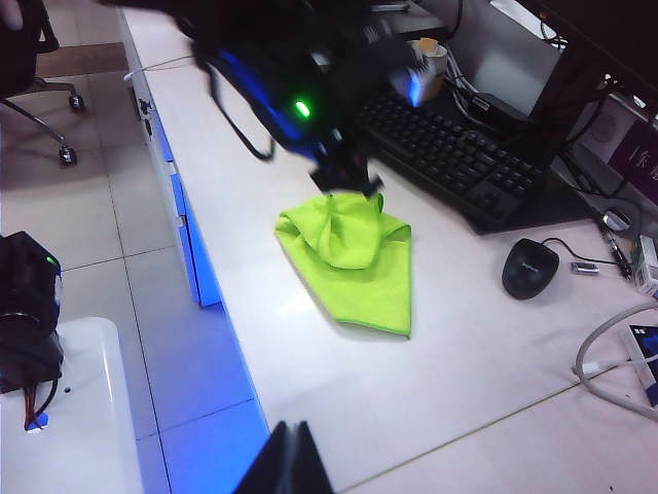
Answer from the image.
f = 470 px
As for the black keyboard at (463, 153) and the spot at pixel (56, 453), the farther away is the black keyboard at (463, 153).
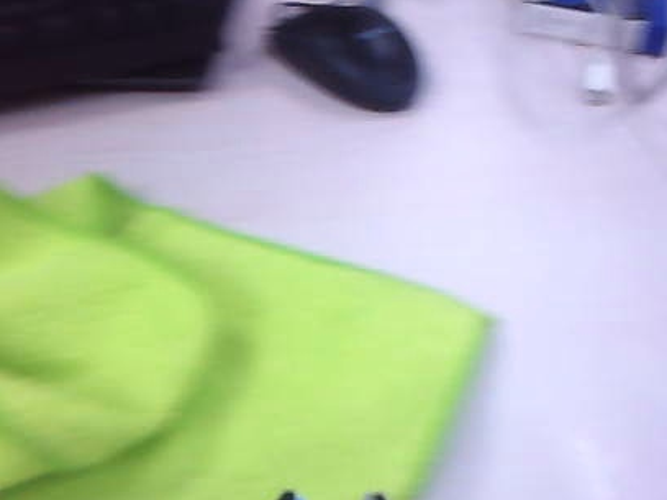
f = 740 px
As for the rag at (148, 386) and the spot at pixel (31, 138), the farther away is the spot at pixel (31, 138).
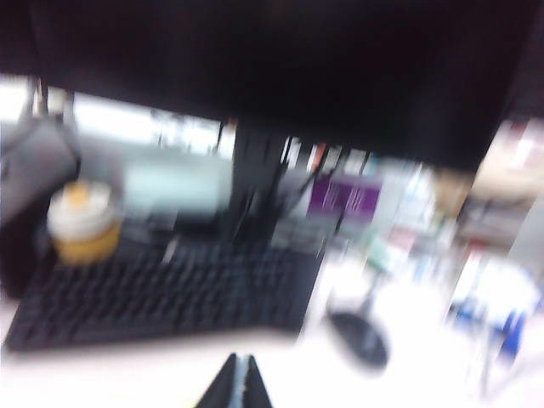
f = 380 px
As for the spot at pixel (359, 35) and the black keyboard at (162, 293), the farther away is the black keyboard at (162, 293).
